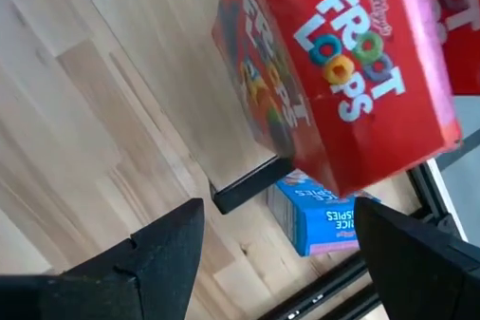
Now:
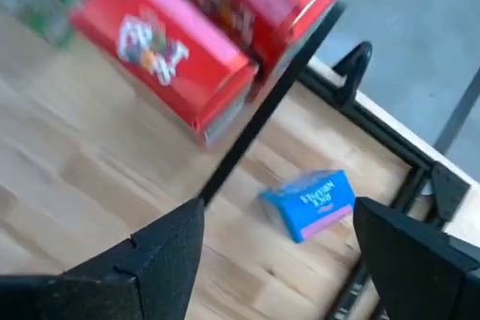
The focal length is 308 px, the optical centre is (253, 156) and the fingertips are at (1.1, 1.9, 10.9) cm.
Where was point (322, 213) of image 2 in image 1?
[340, 237]
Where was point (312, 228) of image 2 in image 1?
[322, 247]
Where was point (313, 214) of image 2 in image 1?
[332, 234]
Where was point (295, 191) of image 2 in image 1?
[318, 197]
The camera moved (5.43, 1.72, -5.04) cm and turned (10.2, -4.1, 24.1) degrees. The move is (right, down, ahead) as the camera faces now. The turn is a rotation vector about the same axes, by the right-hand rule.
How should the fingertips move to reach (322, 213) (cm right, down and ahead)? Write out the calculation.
Match in image 1: (340, 237)
Lens distortion: small
Corrected for the turn = (340, 237) rotated by (-10.2, 4.1, -24.1) degrees = (409, 248)
Shift in x = 409 - 322 = 87 px
Pixels from centre = 409 - 253 = 156 px
Depth = (focal length × move right - pixels from centre × move ahead) / shift = (308 × 5.43 - 156 × (-5.04)) / 87 = (1672.44 - (-786.24)) / 87 = 2458.68 / 87 = 28.3 cm
Right of the camera = (x - centre x) × depth / focal length = (322 - 253) × 28.3 / 308 = 6.3 cm
Down from the camera = (y - centre y) × depth / focal length = (213 - 156) × 28.3 / 308 = 5.2 cm
From the fingertips = (right, down, depth) - fingertips = (6.3, 5.2, 28.3) - (1.1, 1.9, 10.9) = (5.2, 3.3, 17.4) cm
If I closed now, would that point be between the fingertips? no
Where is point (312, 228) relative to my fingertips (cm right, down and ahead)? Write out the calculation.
Match in image 1: (322, 247)
Lens distortion: small
Corrected for the turn = (322, 247) rotated by (-10.2, 4.1, -24.1) degrees = (396, 266)
Shift in x = 396 - 312 = 84 px
Pixels from centre = 396 - 253 = 143 px
Depth = (focal length × move right - pixels from centre × move ahead) / shift = (308 × 5.43 - 143 × (-5.04)) / 84 = (1672.44 - (-720.72)) / 84 = 2393.16 / 84 = 28.5 cm
Right of the camera = (x - centre x) × depth / focal length = (312 - 253) × 28.5 / 308 = 5.5 cm
Down from the camera = (y - centre y) × depth / focal length = (228 - 156) × 28.5 / 308 = 6.7 cm
From the fingertips = (right, down, depth) - fingertips = (5.5, 6.7, 28.5) - (1.1, 1.9, 10.9) = (4.4, 4.8, 17.6) cm
If I closed now, would that point be between the fingertips? no
